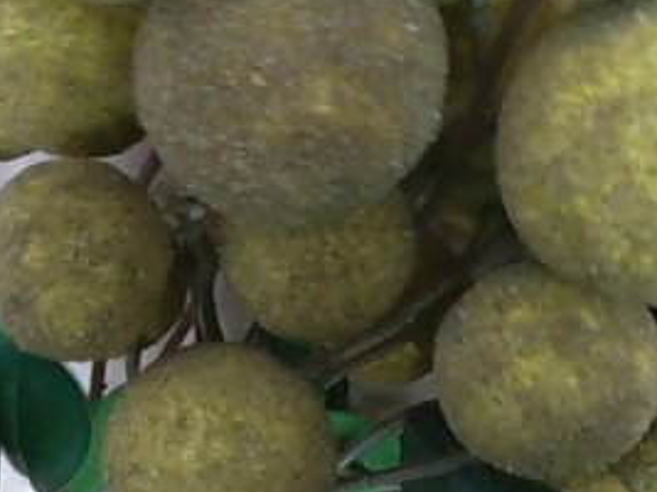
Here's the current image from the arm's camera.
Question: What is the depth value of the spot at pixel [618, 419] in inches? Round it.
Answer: Roughly 4 inches from the viewpoint.

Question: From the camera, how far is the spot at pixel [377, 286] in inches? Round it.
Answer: It's 4 inches away.

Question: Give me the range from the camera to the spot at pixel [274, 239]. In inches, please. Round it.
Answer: 4 inches from the camera.

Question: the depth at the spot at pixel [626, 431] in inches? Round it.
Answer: Looks like 4 inches.

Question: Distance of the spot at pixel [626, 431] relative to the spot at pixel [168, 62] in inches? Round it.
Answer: Close to 2 inches.

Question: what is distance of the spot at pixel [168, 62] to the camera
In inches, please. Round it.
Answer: 3 inches from the camera.

